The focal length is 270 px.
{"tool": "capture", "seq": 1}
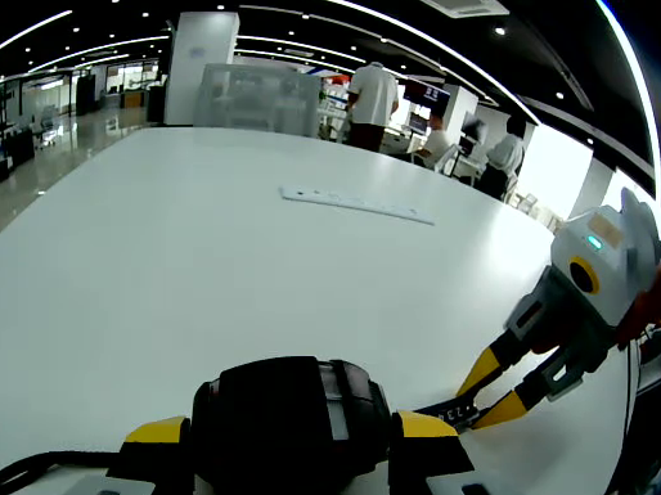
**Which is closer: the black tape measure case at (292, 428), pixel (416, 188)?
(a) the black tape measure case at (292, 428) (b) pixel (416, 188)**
a

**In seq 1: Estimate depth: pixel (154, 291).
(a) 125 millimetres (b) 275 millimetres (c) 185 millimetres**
c

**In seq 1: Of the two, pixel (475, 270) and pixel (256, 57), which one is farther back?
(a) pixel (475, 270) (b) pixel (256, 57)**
b

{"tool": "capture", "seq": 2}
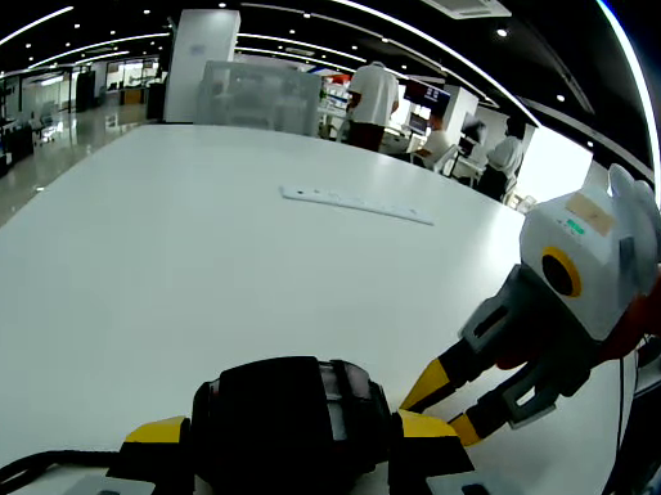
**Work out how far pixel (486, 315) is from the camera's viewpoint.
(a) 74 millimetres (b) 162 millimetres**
b

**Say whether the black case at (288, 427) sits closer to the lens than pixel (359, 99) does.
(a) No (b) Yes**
b

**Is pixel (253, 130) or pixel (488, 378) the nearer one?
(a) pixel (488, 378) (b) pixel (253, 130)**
a

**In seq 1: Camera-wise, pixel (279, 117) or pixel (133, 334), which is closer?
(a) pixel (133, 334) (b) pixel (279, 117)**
a

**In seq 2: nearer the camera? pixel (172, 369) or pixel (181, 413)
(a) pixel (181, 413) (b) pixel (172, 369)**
a

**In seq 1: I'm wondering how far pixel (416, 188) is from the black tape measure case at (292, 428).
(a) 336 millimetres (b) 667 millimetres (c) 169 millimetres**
b

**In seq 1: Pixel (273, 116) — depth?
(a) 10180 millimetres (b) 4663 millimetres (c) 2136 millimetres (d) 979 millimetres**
d

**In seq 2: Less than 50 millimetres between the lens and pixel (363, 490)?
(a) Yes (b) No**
b

